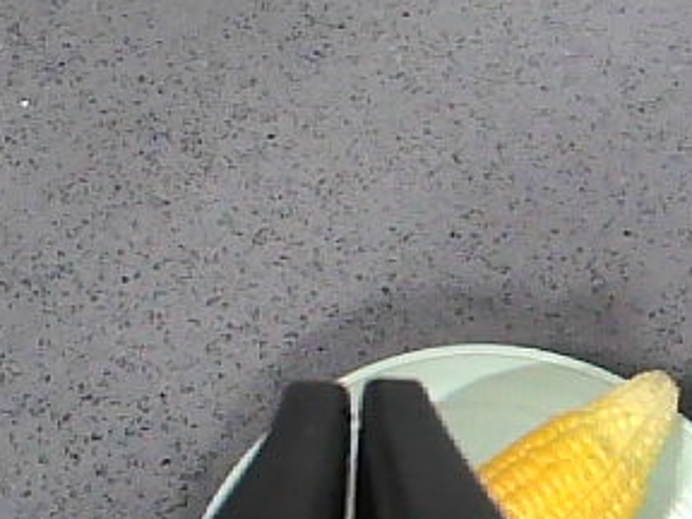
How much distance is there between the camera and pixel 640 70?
1.548 ft

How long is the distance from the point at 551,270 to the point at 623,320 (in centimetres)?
3.1

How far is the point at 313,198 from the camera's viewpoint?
45.1cm

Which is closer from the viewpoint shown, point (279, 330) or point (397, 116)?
point (279, 330)

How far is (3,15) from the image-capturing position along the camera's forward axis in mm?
486

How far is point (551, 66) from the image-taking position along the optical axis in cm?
47.3

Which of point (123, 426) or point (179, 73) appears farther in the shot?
point (179, 73)

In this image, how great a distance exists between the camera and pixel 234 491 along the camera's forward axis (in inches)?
4.01

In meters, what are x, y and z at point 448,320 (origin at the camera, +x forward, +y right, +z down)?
(0.431, 0.037, 0.022)

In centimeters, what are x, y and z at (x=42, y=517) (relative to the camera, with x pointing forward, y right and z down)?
(40.8, -10.2, 8.6)

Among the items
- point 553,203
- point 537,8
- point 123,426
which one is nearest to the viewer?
point 123,426

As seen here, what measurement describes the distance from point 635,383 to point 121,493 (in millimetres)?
175

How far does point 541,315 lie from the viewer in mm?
432

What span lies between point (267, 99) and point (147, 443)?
142 millimetres

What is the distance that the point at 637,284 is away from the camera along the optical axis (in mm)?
436

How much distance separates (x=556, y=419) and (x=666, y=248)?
0.105 meters

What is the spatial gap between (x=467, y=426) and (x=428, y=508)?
0.306 m

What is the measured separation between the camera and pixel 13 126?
18.32 inches

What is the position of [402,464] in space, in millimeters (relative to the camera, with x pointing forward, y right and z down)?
(108, 5, 18)

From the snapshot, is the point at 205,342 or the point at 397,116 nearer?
the point at 205,342

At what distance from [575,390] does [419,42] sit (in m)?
0.162

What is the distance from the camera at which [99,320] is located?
1.424 feet

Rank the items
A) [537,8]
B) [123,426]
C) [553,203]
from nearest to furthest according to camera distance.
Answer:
[123,426]
[553,203]
[537,8]
